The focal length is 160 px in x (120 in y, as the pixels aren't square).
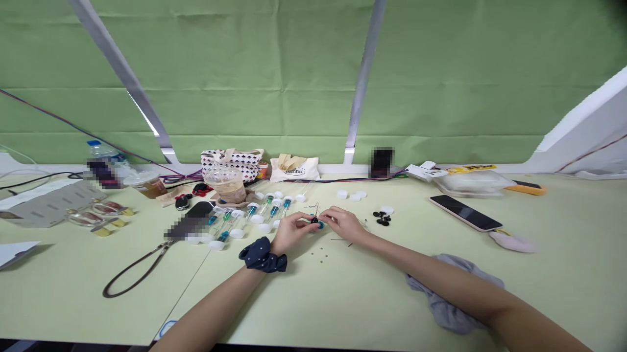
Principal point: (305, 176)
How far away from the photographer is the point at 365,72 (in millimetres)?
488

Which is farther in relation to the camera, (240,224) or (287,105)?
(287,105)

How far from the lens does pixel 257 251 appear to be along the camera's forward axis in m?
0.288

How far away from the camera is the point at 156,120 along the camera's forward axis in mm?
632

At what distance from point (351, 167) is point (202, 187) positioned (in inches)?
23.92

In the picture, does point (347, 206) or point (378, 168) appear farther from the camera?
point (378, 168)

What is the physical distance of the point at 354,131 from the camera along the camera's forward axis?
626mm

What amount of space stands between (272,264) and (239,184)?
0.296 metres

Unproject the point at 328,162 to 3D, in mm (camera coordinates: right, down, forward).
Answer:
(97, -80, 648)

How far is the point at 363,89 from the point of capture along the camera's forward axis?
51.4 cm

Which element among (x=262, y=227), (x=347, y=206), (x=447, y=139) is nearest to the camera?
(x=262, y=227)

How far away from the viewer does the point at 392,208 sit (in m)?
0.483

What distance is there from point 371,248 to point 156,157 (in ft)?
2.927

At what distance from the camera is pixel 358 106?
22.18 inches

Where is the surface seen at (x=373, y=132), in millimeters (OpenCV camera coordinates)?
(250, -217, 568)

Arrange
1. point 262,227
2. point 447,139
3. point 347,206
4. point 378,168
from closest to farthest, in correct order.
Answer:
point 262,227 < point 347,206 < point 447,139 < point 378,168

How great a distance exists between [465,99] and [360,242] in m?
0.623

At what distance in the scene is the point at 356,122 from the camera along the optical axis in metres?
0.603

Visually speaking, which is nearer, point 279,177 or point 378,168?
point 279,177

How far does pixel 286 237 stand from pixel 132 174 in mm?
615

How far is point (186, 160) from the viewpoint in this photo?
66.2 centimetres

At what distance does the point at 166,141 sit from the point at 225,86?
476 millimetres

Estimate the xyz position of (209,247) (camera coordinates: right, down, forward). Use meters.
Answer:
(-0.231, 0.228, 0.377)
